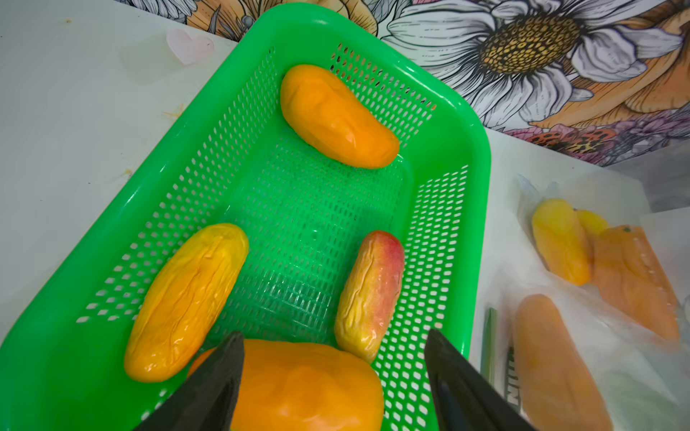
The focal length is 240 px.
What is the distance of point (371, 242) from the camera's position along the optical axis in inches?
9.72

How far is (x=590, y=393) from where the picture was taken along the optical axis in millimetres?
262

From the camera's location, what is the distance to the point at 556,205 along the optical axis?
0.366m

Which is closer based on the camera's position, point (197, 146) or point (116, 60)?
point (197, 146)

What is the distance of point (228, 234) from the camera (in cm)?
21.2

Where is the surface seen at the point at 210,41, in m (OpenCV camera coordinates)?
(-0.159, -0.195, 0.302)

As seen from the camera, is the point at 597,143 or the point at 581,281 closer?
the point at 581,281

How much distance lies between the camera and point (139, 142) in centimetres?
24.7

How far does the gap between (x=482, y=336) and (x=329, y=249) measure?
0.760 ft

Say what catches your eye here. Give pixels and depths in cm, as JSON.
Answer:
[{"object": "green basket", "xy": [481, 149], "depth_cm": 26.5}, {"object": "red-yellow mango", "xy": [369, 295], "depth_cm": 22.8}]

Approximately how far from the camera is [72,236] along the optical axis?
21.0 cm

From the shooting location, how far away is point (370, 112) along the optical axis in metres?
0.278

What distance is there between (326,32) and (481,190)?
8.57 inches

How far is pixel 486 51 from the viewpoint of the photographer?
312mm

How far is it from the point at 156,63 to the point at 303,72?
0.173 meters

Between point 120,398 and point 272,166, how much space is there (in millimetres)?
212

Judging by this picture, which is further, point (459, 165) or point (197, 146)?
point (459, 165)

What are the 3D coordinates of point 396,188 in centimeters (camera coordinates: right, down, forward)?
(7.9, -2.5, 32.5)
